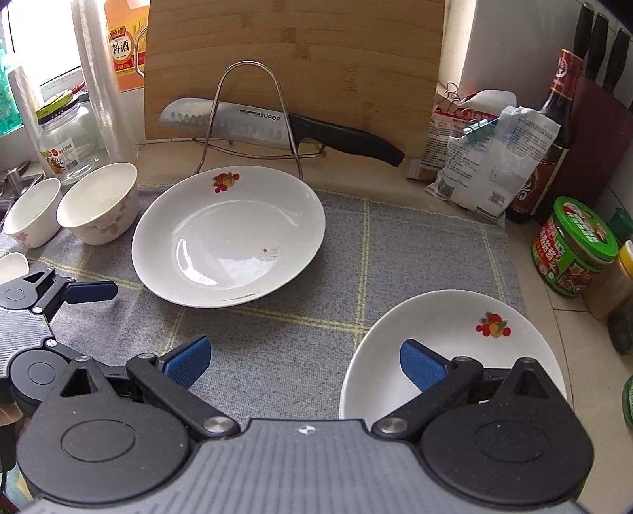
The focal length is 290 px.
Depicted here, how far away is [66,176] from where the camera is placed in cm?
35.5

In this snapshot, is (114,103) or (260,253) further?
(114,103)

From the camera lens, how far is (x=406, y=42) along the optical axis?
0.751 ft

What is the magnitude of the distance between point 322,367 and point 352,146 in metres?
0.219

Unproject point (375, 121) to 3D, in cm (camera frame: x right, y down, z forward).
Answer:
(7.5, -16.3, 28.6)

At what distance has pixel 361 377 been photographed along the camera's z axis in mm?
179

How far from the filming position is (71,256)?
10.63 inches

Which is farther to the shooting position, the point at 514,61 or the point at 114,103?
the point at 114,103

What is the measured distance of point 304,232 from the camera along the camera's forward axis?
0.266 m

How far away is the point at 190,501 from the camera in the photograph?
0.032 metres

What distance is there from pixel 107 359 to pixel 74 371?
168 millimetres

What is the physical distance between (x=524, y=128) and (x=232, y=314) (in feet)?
1.156

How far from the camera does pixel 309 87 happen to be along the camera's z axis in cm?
27.3

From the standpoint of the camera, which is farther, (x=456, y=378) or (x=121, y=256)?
(x=121, y=256)

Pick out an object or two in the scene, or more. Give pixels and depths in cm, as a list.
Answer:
- single plate (229,235): 28.4 cm

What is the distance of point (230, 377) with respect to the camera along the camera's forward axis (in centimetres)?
20.2

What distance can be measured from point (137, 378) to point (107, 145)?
42.6 centimetres

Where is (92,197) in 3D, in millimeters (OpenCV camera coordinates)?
(-267, -91, 288)
